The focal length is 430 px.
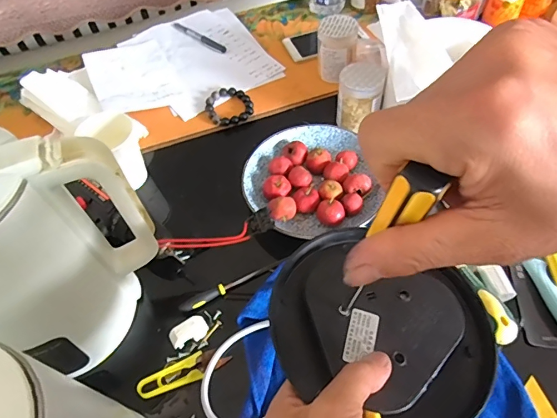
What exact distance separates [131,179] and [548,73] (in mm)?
516

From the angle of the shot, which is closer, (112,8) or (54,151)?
(54,151)

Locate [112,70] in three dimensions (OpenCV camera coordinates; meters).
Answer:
(-0.269, -0.224, 0.694)

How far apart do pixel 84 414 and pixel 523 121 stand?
0.943 feet

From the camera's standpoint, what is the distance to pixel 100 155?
1.142 ft

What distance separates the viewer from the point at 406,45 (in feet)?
1.689

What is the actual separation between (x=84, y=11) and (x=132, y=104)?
666 mm

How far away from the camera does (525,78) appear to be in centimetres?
13.8

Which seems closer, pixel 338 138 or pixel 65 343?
pixel 65 343

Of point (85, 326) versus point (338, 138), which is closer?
point (85, 326)

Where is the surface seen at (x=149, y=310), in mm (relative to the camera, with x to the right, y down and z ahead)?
(-154, 121, 514)

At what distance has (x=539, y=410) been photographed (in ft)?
1.270

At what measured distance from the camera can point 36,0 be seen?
1.077 meters

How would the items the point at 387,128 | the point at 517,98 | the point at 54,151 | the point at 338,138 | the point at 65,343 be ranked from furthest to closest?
the point at 338,138 → the point at 65,343 → the point at 54,151 → the point at 387,128 → the point at 517,98

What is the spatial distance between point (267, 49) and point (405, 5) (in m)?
0.245

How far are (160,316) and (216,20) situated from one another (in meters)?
0.544

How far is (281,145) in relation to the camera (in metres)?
0.580

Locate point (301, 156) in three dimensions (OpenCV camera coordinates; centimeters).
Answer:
(2.9, -6.7, 54.9)

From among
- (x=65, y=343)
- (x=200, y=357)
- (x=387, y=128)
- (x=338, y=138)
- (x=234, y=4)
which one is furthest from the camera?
(x=234, y=4)

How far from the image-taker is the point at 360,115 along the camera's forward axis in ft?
1.896

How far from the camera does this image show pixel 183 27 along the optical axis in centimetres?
76.5

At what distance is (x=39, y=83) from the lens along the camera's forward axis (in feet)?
2.127

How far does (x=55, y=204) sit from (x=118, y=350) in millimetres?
195
